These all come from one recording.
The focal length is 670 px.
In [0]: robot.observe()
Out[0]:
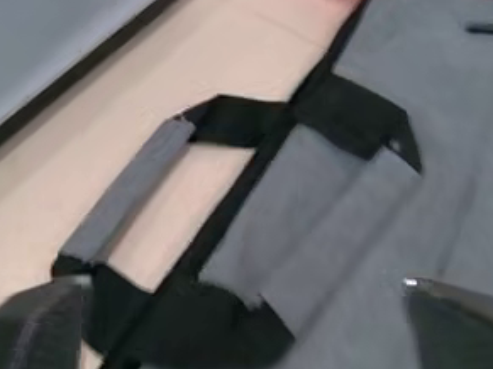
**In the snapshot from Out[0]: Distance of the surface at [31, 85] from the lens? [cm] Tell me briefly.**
The depth is 33.2 centimetres.

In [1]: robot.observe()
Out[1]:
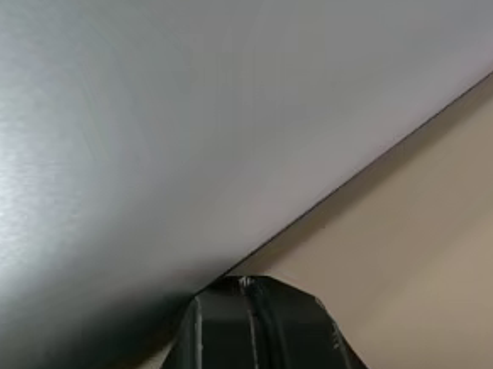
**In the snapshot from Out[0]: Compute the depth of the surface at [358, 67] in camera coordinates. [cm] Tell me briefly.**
About 34.1 centimetres from the camera.

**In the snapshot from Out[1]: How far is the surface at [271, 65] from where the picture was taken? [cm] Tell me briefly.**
Somewhere near 8.9 centimetres.

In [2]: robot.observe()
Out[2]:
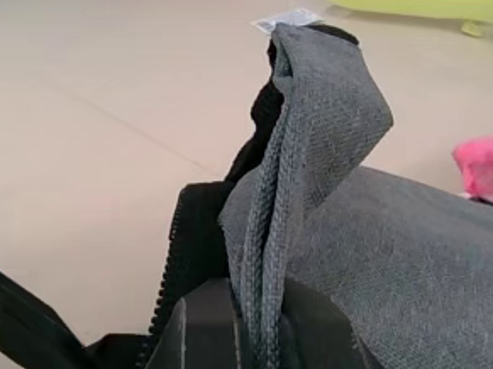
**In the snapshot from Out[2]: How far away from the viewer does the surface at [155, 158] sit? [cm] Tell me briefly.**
44.0 centimetres.

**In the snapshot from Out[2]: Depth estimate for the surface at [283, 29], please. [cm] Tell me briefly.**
It's roughly 12.6 centimetres from the lens.

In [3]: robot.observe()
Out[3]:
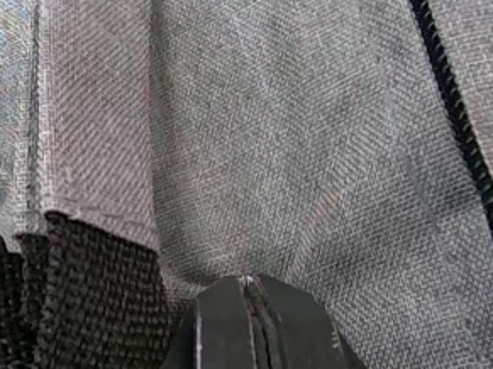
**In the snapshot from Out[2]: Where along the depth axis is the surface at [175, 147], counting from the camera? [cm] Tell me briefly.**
I'd estimate 44.9 centimetres.

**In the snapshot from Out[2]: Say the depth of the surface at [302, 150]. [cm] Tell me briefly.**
The camera is 9.9 centimetres from the surface at [302, 150].

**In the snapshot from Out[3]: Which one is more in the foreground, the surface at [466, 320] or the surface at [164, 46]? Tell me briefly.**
The surface at [466, 320] is closer.

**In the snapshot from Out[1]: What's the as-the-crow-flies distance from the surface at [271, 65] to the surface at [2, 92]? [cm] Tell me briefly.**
Roughly 3.4 centimetres.

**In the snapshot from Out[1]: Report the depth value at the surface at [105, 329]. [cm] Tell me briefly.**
The camera is 8.3 centimetres from the surface at [105, 329].

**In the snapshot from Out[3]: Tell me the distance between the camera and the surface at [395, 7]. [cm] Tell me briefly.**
It's about 10.3 centimetres away.

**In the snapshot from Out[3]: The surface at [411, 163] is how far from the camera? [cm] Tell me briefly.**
About 9.3 centimetres from the camera.

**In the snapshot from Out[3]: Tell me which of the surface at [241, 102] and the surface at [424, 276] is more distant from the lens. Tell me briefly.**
The surface at [241, 102] is deeper.

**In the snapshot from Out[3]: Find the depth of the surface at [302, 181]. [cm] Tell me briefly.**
Around 10.2 centimetres.

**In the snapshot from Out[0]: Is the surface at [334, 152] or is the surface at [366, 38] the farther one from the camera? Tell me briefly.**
Looks like the surface at [366, 38].

